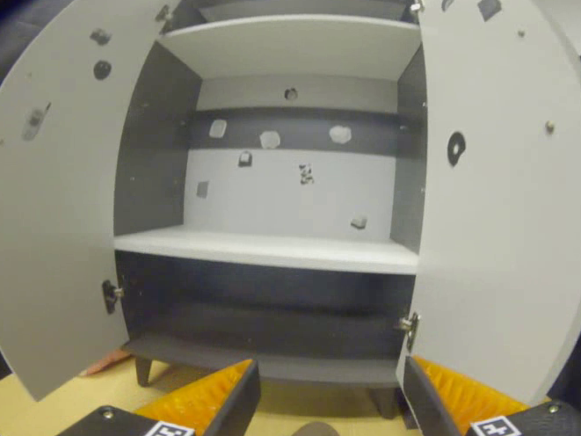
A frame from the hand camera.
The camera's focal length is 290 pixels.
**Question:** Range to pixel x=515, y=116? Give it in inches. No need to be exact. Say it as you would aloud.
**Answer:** Six inches

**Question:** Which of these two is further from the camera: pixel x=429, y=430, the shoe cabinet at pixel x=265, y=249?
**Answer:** The shoe cabinet at pixel x=265, y=249

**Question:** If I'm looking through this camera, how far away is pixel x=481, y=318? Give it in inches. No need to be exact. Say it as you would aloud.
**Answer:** Seven inches

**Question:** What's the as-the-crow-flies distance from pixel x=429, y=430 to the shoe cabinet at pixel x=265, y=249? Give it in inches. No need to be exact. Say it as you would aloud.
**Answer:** Fifteen inches

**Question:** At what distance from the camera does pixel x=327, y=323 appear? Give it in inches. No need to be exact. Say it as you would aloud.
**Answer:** Twenty-one inches

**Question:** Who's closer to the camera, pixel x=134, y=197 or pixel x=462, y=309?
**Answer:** Pixel x=462, y=309

